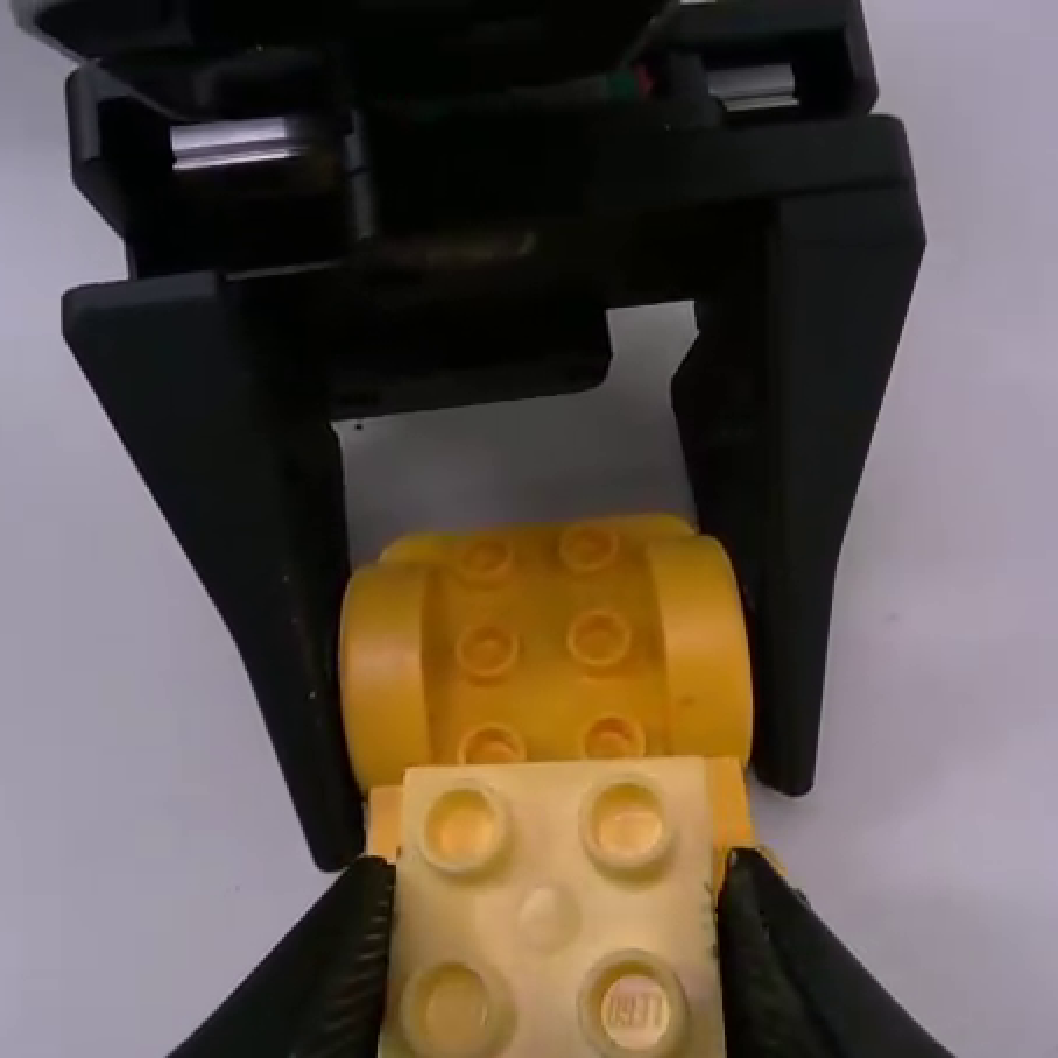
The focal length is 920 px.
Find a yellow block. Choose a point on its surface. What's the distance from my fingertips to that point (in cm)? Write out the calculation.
Where the fingertips would meet: pixel (554, 905), depth ≈ 9.5 cm
Yellow block: pixel (588, 639), depth ≈ 12.8 cm
Forward = object depth − fingertip depth = 12.8 − 9.5 = 3.3 cm
Right of the fingertips ≈ 0.5 cm
Down from the fingertips ≈ -2.5 cm
Distance = √(forward² + right² + down²) = √(3.3² + 0.5² + (-2.5)²) = 4.2 cm
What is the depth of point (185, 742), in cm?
15.2
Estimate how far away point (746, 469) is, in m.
0.125
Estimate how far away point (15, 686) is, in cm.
15.9
